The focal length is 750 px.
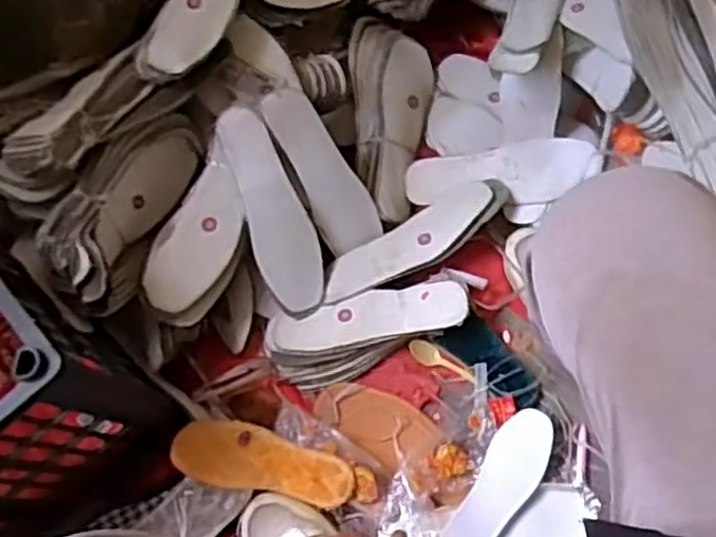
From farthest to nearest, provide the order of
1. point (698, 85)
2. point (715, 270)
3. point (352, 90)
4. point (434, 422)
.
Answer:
point (352, 90)
point (434, 422)
point (698, 85)
point (715, 270)

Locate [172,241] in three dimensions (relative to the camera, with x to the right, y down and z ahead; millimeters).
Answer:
(-184, -25, 839)

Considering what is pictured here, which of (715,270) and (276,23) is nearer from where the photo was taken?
(715,270)

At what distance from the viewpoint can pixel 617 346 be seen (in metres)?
0.367

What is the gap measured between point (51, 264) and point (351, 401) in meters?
0.321

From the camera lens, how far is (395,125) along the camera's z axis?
922 millimetres

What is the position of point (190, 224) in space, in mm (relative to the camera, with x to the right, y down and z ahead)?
(-167, -43, 843)

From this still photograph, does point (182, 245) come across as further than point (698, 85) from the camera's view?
Yes

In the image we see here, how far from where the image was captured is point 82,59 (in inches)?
37.43

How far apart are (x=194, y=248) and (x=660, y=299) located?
58.7 centimetres

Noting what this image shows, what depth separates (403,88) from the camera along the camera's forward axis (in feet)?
3.059

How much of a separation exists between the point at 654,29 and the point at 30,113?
64.4 cm

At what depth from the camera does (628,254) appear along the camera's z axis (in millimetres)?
358

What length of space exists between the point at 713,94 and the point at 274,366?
55.0 centimetres

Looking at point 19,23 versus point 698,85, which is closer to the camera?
point 698,85

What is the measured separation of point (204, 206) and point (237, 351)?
16.8cm

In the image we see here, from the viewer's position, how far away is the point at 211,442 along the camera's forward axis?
81.2cm

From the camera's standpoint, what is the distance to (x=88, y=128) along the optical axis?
0.822 metres

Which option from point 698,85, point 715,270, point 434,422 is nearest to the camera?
point 715,270

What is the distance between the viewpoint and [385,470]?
2.653ft

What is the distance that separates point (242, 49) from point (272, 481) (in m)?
0.466

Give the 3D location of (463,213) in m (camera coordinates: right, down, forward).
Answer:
(0.123, -0.063, 0.865)

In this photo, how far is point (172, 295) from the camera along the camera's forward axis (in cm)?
83.7
